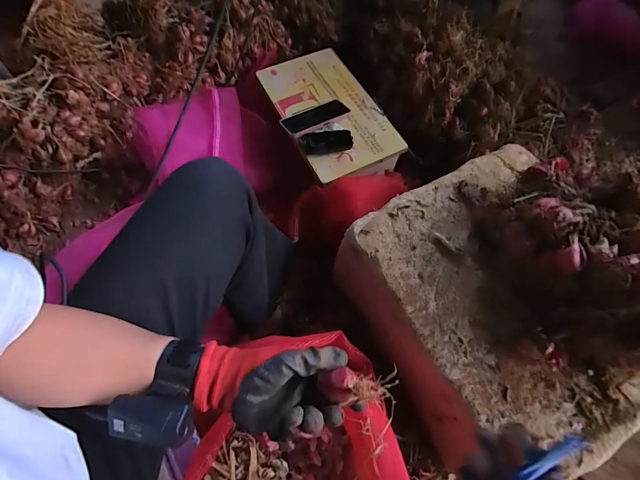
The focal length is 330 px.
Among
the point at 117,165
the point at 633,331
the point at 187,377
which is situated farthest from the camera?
the point at 117,165

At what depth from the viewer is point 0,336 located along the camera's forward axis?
24.9cm

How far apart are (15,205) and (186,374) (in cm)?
79.9

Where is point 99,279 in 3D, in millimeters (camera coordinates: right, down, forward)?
(-249, 44, 361)

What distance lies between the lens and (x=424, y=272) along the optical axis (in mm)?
535

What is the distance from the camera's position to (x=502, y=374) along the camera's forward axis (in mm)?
474

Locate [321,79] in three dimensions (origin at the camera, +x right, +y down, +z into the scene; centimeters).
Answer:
(0.4, -44.6, 90.2)

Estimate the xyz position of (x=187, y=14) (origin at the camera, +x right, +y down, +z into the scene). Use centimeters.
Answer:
(-37.9, -64.7, 91.6)

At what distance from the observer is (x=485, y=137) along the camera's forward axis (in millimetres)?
834

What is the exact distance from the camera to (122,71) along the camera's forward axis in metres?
0.83

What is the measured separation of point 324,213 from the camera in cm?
75.9

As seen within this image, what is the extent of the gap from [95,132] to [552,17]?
76.14 inches

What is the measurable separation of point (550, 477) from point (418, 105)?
0.83 meters

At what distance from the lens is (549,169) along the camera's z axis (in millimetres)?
516

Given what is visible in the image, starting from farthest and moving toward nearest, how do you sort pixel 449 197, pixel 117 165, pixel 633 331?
pixel 117 165 → pixel 449 197 → pixel 633 331

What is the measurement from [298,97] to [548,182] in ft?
2.00

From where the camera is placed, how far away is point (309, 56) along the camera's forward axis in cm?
92.5

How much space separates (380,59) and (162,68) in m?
0.63

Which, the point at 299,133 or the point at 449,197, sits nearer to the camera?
the point at 449,197

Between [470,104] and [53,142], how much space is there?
1.08 m

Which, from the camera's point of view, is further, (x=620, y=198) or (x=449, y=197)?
(x=449, y=197)

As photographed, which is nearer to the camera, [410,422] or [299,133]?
[410,422]

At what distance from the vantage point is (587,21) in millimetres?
1527
